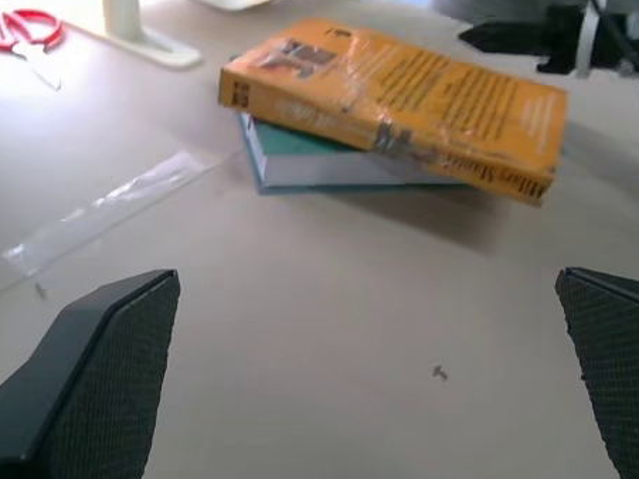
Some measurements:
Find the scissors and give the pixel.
x=12, y=31
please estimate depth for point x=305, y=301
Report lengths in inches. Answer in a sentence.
Judging by eye, point x=305, y=301 is 12.4 inches from the camera.
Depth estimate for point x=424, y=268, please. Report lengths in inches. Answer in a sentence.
The estimated depth of point x=424, y=268 from the camera is 13.9 inches.
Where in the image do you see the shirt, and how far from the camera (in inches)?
I can't tell, because I don't see any shirt.
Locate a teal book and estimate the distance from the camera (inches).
x=345, y=165, 15.0 inches
